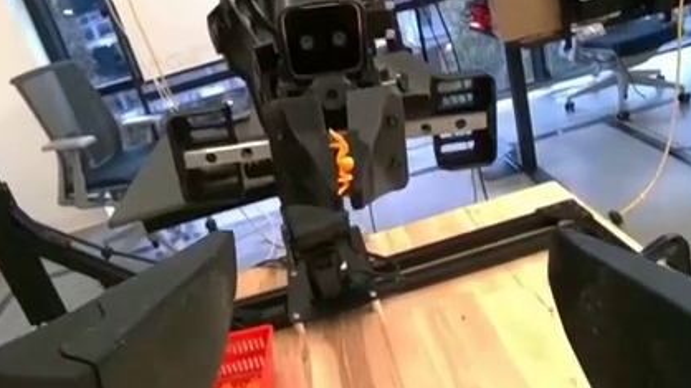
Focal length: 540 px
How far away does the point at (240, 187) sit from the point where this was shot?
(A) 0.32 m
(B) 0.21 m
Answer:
(A)
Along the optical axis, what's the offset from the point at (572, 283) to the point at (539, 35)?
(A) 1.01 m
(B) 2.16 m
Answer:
(B)
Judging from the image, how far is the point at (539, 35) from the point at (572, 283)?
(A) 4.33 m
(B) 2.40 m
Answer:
(B)
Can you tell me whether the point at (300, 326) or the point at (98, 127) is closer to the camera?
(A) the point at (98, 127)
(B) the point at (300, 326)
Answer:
(B)
